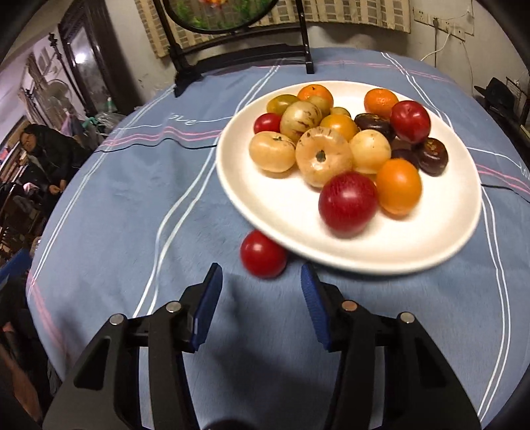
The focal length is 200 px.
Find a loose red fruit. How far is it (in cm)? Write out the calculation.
Position in the image: (263, 255)
Opposite edges: (241, 243), (282, 272)
Size in pixels = sqrt((282 - 241)^2 + (272 - 243)^2) = 50 px
Actual size: about 3.1 cm
Distance = focal length * actual size / size in pixels = 200 * 3.1 / 50 = 12.4 cm
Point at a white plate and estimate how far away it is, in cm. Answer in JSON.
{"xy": [430, 244], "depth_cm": 9.8}
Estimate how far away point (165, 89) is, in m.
0.48
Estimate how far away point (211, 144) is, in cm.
23.8
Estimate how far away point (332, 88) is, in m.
0.22
